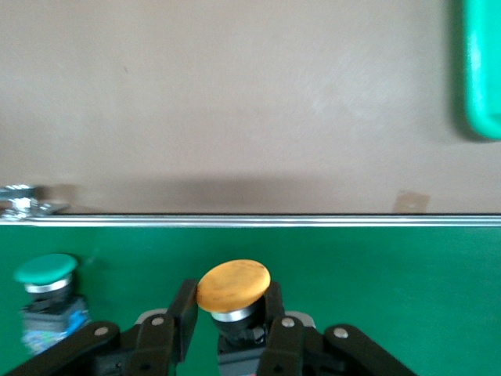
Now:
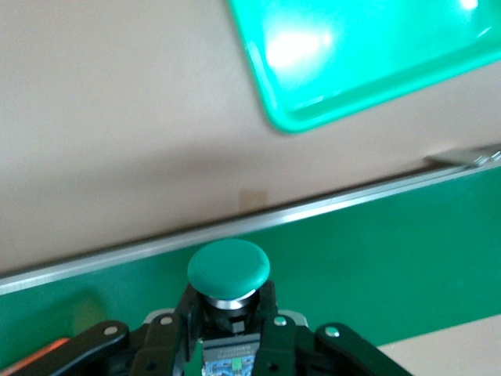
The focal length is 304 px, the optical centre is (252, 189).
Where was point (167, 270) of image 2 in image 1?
[333, 248]
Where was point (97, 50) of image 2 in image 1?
[303, 16]
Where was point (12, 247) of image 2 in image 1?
[158, 190]
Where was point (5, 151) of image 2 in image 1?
[184, 96]
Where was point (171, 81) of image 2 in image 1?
[365, 60]
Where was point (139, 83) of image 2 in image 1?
[333, 56]
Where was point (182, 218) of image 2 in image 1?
[331, 203]
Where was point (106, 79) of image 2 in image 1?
[301, 46]
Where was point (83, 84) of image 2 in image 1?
[278, 47]
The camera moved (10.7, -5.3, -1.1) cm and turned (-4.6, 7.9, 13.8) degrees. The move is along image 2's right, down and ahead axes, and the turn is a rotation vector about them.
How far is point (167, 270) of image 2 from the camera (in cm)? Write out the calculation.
Same point in image 1: (333, 248)
Lens distortion: small
Without the rotation = (333, 248) rotated by (4.6, -7.9, -13.8) degrees = (298, 207)
Disparity in x = 298 - 167 = 131 px
Pixels from centre = 298 - 252 = 46 px
Depth = (focal length · move right - pixels from centre · move ahead) / disparity = (304 · 10.7 - 46 · (-1.1)) / 131 = (3252.8 - (-50.6)) / 131 = 3303.4 / 131 = 25.2 cm
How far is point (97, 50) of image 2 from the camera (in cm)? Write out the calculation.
Same point in image 1: (303, 16)
Lens distortion: small
Without the rotation = (303, 16) rotated by (4.6, -7.9, -13.8) degrees = (215, -19)
Disparity in x = 215 - 97 = 118 px
Pixels from centre = 215 - 252 = -37 px
Depth = (focal length · move right - pixels from centre · move ahead) / disparity = (304 · 10.7 - (-37) · (-1.1)) / 118 = (3252.8 - 40.7) / 118 = 3212.1 / 118 = 27.2 cm
